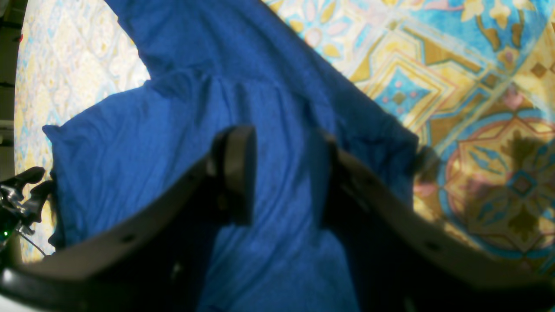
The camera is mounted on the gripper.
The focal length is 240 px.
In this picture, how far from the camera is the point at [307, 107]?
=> 21.2 cm
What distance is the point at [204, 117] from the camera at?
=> 28.0 cm
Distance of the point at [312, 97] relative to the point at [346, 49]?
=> 4.7 cm
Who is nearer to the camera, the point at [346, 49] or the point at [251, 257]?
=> the point at [346, 49]
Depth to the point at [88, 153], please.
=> 42.3 cm
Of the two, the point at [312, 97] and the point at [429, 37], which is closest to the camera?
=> the point at [429, 37]
